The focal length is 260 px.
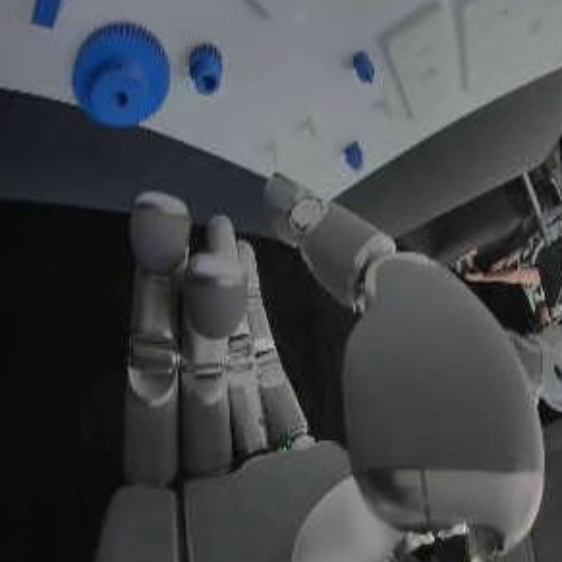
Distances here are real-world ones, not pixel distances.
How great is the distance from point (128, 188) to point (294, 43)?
0.586 feet

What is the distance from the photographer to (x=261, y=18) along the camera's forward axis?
0.436 feet

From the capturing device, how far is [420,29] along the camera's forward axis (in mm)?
144

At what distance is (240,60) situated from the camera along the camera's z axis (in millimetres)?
157

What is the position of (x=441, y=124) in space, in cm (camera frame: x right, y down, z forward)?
(19.5, -16.1, 26.5)

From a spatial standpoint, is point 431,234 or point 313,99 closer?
point 313,99

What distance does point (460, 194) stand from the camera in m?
0.53

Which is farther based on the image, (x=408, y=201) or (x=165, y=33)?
(x=408, y=201)

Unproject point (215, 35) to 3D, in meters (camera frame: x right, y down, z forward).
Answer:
(-0.044, -0.122, 0.135)

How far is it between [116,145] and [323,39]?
0.17 metres

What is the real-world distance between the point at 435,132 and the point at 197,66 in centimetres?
29.3

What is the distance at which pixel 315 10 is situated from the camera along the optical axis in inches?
5.21

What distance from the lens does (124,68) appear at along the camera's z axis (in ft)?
0.39

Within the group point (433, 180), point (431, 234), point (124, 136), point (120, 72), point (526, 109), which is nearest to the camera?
point (120, 72)

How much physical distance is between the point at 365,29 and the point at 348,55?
0.02m

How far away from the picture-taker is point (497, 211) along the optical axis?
3.459 ft

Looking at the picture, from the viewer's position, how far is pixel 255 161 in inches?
10.21

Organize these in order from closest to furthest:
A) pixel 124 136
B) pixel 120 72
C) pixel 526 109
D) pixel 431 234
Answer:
pixel 120 72 → pixel 124 136 → pixel 526 109 → pixel 431 234

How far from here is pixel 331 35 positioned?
152 millimetres

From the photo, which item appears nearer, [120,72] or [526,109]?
[120,72]

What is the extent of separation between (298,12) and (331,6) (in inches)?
0.85

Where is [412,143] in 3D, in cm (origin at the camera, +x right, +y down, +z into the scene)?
(16.8, -14.7, 29.6)

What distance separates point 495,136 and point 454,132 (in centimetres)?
11.4
